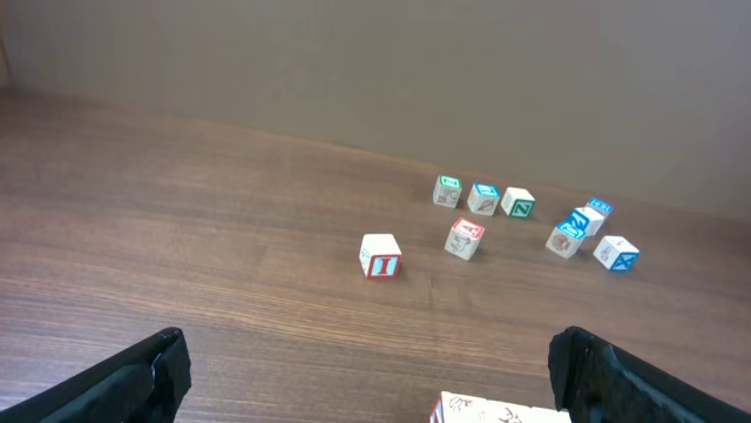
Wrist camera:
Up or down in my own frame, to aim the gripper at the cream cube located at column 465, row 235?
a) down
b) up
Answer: a
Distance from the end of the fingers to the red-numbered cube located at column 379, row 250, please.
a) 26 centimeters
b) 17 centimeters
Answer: a
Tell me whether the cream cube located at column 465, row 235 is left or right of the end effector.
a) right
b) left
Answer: a
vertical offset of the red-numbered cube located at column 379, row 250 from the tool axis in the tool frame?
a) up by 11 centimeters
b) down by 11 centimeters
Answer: b
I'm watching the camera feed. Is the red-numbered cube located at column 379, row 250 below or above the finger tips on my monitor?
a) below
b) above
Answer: b
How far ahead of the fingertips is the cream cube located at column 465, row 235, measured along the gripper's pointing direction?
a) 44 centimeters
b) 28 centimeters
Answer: b
